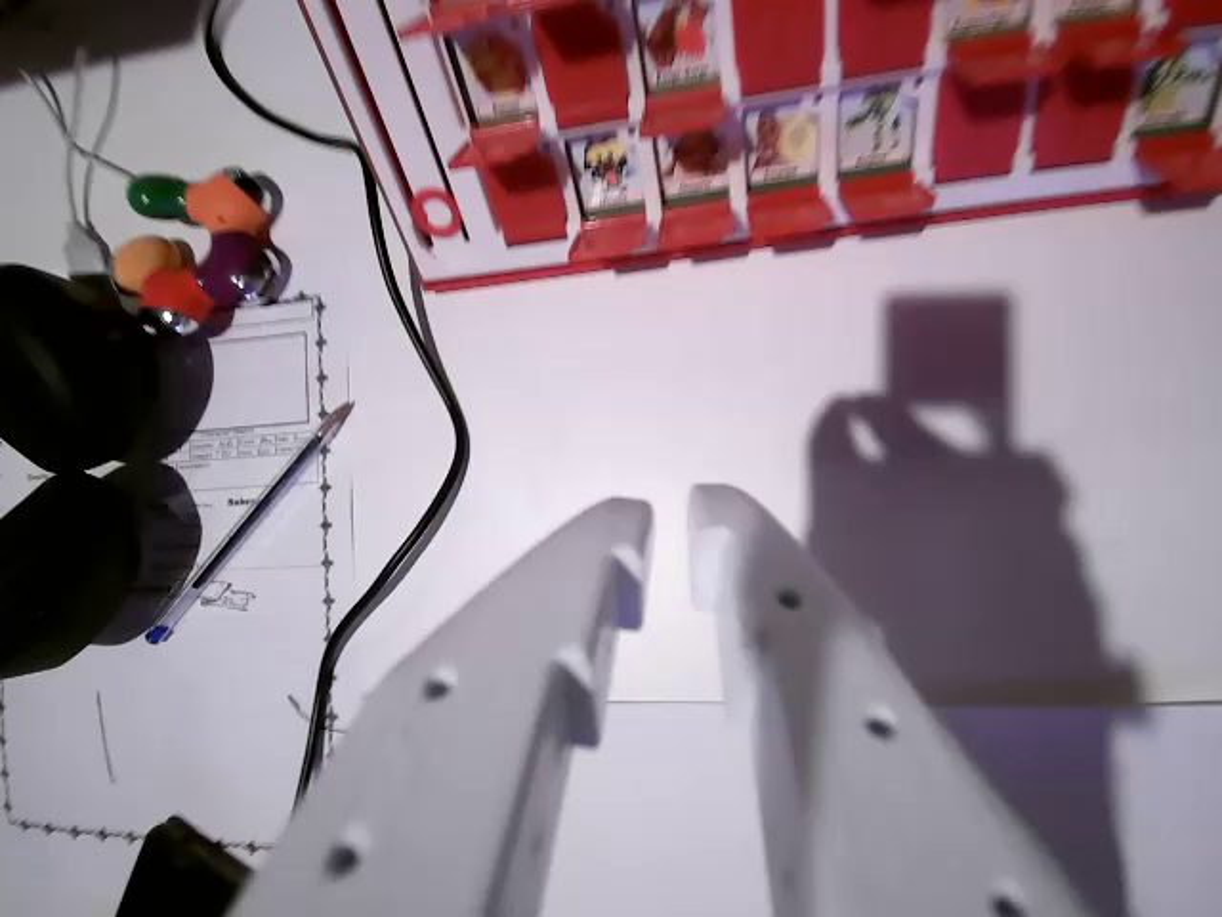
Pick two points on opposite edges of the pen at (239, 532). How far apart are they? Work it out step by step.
Real size ≈ 14.1 cm
Opposite edges: (149, 642), (346, 404)
Apparent size = √((346 - 149)² + (642 - 404)²) = 309 px
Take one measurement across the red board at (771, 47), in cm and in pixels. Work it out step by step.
Real size ≈ 2.7 cm
Opposite edges: (736, 47), (821, 47)
Apparent size = 821 - 736 = 85 px
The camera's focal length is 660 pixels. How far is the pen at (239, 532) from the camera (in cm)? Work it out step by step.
Distance from the camera = focal length × real size / apparent size = 660 × 14.1 / 309 = 30.1 cm
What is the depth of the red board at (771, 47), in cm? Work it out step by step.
Distance from the camera = focal length × real size / apparent size = 660 × 2.7 / 85 = 21.0 cm
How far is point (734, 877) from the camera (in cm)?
24.4
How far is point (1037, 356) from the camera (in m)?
0.23
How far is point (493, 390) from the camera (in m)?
0.28
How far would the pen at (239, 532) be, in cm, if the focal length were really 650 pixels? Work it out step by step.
Distance from the camera = focal length × real size / apparent size = 650 × 14.1 / 309 = 29.7 cm
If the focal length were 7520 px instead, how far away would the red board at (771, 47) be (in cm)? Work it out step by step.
Distance from the camera = focal length × real size / apparent size = 7520 × 2.7 / 85 = 238.9 cm
